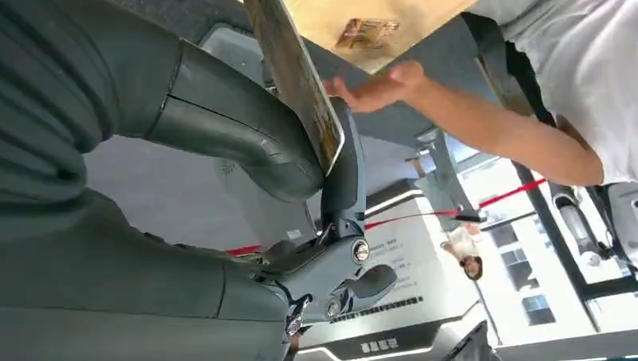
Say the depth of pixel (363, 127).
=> ~2.96 metres
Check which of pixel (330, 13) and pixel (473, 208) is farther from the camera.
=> pixel (473, 208)
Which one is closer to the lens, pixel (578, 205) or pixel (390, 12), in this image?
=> pixel (390, 12)
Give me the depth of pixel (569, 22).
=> ~0.67 metres
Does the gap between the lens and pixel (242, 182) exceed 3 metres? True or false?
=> false
